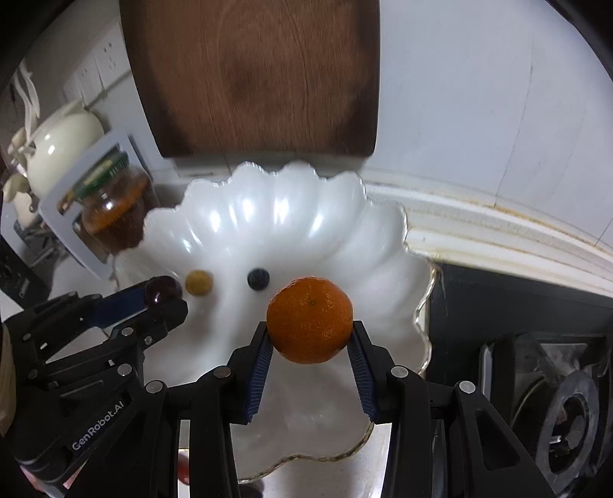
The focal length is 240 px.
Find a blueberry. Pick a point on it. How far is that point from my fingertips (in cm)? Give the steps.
Where the fingertips would meet: at (311, 328), depth ≈ 12.9 cm
Blueberry: at (258, 279), depth ≈ 21.8 cm
Ahead = object depth - fingertip depth = 21.8 - 12.9 = 8.9 cm
Right of the fingertips ≈ -4.9 cm
Down from the fingertips ≈ -2.2 cm
Total distance = sqrt(ahead^2 + right^2 + down^2) = sqrt(8.9^2 + (-4.9)^2 + (-2.2)^2) = 10.4 cm
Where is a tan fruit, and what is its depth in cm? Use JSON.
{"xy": [198, 282], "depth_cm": 21.4}
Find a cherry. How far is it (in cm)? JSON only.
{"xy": [163, 291], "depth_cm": 12.8}
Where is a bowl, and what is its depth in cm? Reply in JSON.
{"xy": [276, 215], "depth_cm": 26.2}
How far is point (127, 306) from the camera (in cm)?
11.8
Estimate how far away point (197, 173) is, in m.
0.306
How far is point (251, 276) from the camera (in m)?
0.221
